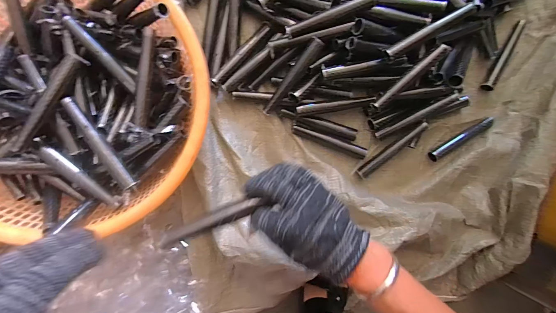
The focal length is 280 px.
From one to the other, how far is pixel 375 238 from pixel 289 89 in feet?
0.968

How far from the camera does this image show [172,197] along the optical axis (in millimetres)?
522

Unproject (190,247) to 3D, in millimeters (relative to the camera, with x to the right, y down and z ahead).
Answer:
(-158, 165, 514)

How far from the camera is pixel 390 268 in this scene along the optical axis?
295mm

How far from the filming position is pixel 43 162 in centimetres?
40.8

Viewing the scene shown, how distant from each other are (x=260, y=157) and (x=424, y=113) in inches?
11.94

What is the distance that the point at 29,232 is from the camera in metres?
0.390

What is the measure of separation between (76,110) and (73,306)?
0.312 meters

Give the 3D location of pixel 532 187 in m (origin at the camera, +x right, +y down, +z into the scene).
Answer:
(0.433, 0.052, 0.484)

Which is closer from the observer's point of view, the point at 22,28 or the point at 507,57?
the point at 22,28

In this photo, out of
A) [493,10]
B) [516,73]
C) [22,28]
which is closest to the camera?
[22,28]

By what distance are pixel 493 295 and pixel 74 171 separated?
0.900 m

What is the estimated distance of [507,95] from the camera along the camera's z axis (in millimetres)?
571

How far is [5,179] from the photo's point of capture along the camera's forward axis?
0.426m

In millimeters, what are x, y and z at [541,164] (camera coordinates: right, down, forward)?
(444, 14, 479)

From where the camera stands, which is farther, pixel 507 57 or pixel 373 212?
pixel 507 57

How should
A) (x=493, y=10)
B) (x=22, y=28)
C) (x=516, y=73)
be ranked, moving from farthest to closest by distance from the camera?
(x=516, y=73), (x=493, y=10), (x=22, y=28)

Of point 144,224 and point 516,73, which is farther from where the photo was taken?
point 516,73

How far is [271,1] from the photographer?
0.463m

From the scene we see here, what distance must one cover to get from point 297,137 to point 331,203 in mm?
252

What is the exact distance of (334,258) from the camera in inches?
11.17

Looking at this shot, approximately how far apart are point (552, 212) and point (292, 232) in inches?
23.77

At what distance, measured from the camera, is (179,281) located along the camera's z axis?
1.648 feet
